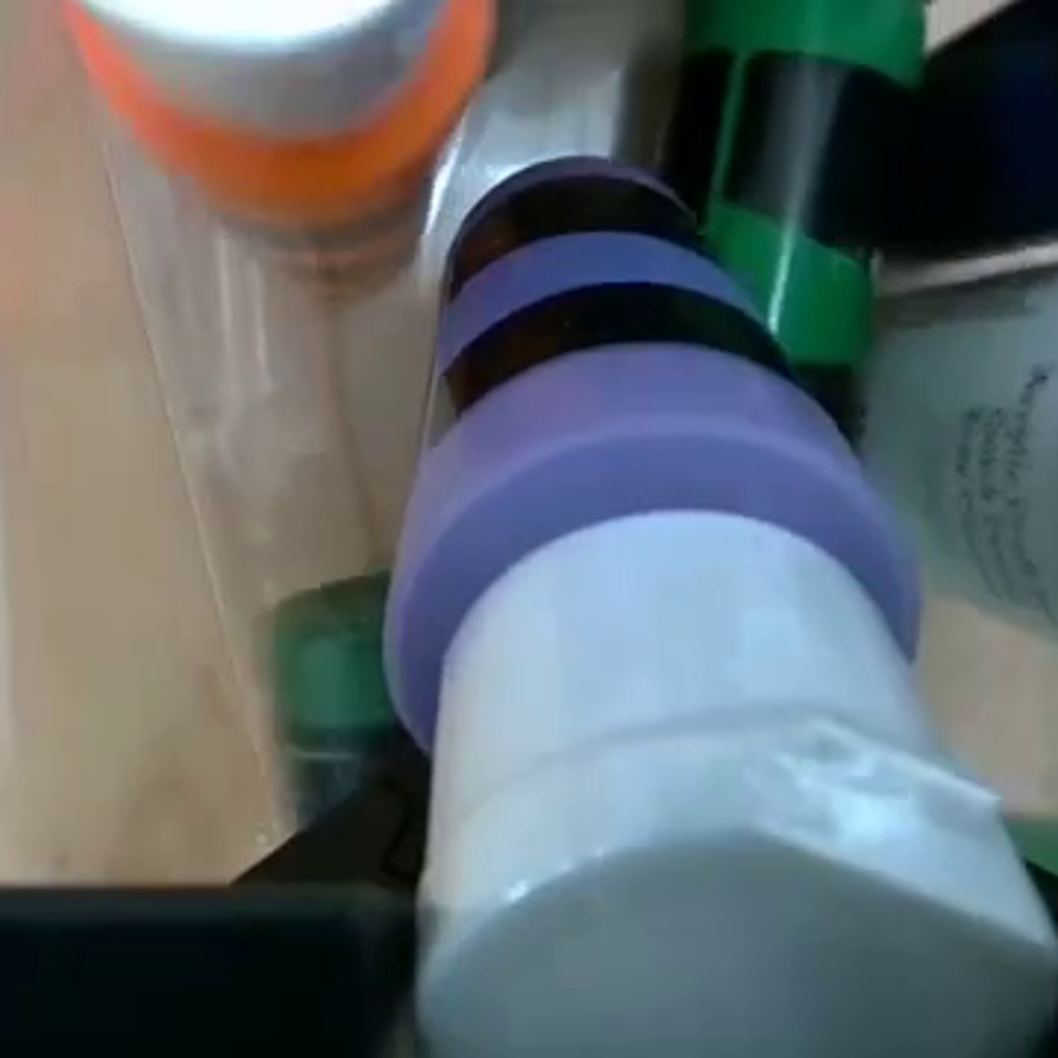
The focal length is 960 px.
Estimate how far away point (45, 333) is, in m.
0.153
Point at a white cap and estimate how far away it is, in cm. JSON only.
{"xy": [727, 883], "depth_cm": 4.7}
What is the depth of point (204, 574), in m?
0.161
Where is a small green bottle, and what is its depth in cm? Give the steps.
Location: (797, 74)
Endpoints: (669, 182), (877, 216)
Span in the image = √((877 − 669)² + (216 − 182)²) = 211 px
True span ≈ 2.8 cm
Distance from the camera = focal length × true span / span in the image = 960 × 2.8 / 211 = 12.7 cm
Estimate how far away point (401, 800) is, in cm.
7.2
